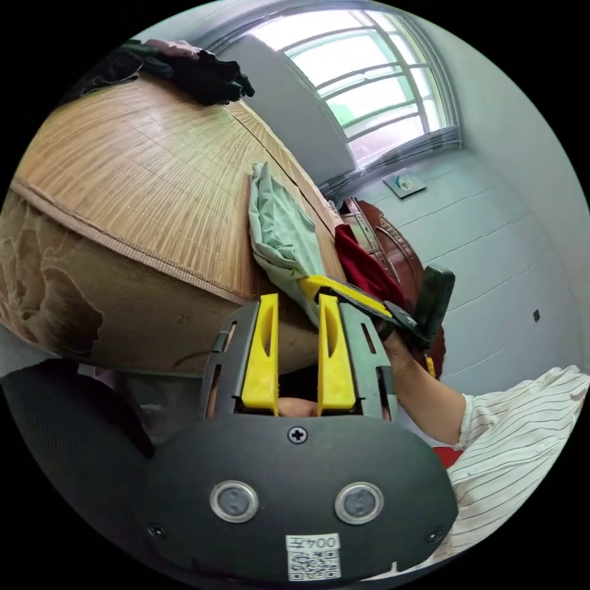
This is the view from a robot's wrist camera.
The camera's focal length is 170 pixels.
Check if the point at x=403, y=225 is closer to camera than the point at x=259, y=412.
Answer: No
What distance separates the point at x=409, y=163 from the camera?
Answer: The point at x=409, y=163 sits about 215.1cm away.
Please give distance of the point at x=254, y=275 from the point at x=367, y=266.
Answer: Approximately 90.3cm.
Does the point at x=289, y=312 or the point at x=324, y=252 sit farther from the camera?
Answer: That's the point at x=324, y=252.
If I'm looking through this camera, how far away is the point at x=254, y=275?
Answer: The point at x=254, y=275 sits about 25.9cm away.
